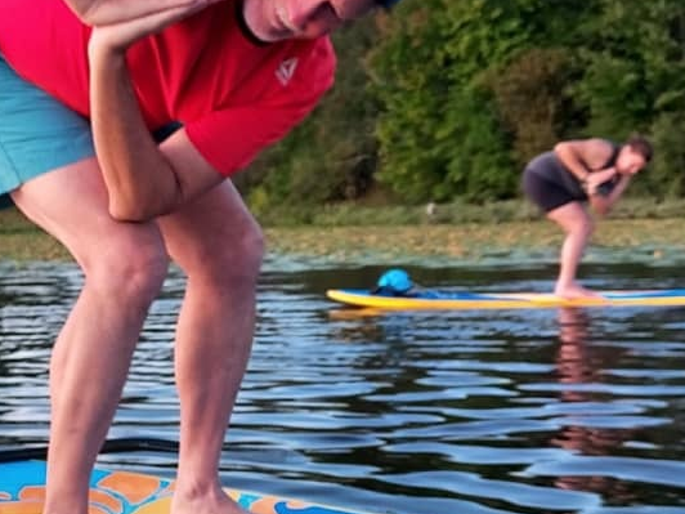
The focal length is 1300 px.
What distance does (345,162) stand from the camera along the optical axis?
46642 mm

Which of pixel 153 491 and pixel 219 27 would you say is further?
pixel 153 491

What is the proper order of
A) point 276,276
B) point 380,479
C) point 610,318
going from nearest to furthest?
point 380,479 < point 610,318 < point 276,276

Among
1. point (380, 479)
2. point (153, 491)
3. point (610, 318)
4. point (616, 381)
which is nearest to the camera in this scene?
point (153, 491)

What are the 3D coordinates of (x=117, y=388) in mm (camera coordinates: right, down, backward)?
(-497, 291, -2859)

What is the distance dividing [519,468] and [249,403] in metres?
1.85

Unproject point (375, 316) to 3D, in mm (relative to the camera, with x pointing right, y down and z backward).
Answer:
(242, 443, -9808)

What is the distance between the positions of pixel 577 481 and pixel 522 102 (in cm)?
3754

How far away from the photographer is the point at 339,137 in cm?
4719

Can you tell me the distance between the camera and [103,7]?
2531mm

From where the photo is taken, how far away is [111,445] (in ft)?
13.1

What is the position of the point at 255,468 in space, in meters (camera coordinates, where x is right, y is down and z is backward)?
(-0.30, 0.74, -4.56)

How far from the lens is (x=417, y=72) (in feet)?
148

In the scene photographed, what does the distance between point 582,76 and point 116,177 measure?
39392 millimetres

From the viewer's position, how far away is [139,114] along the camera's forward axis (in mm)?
2704

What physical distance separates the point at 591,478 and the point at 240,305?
1590 mm

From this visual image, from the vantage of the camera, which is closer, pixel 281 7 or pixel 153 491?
pixel 281 7

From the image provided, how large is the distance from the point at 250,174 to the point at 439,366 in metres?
43.8

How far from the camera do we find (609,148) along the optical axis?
35.4 ft

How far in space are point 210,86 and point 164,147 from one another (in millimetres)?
166

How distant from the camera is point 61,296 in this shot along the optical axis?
1264 cm

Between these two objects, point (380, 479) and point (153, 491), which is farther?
point (380, 479)

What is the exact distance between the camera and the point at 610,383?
20.5ft
